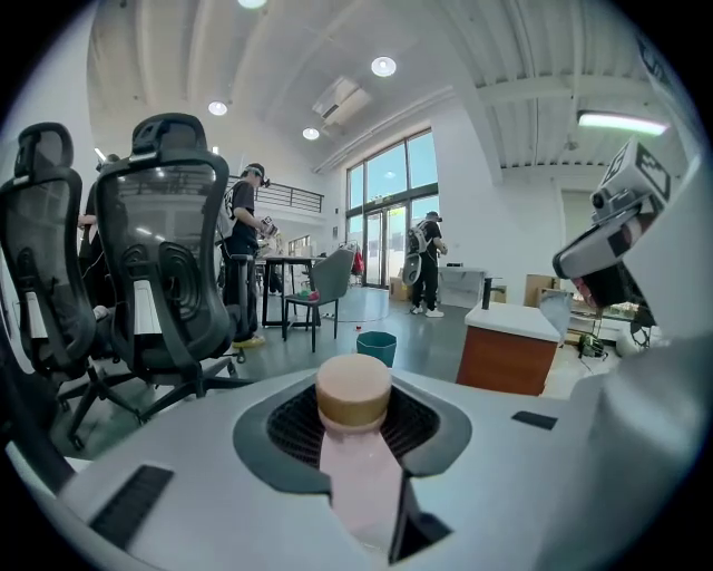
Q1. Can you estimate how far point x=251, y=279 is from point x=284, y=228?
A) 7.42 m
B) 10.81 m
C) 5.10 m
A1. C) 5.10 m

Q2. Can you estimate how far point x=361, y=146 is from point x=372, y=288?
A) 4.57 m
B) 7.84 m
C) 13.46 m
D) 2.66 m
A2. A) 4.57 m

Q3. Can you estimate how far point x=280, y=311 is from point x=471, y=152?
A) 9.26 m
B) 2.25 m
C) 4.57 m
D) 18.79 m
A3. C) 4.57 m

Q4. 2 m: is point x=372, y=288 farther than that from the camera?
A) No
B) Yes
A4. B) Yes

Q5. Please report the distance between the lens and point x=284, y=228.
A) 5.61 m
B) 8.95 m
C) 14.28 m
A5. A) 5.61 m

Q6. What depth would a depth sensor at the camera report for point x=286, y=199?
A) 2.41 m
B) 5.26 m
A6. B) 5.26 m

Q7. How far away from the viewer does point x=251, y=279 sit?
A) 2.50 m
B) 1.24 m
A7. B) 1.24 m

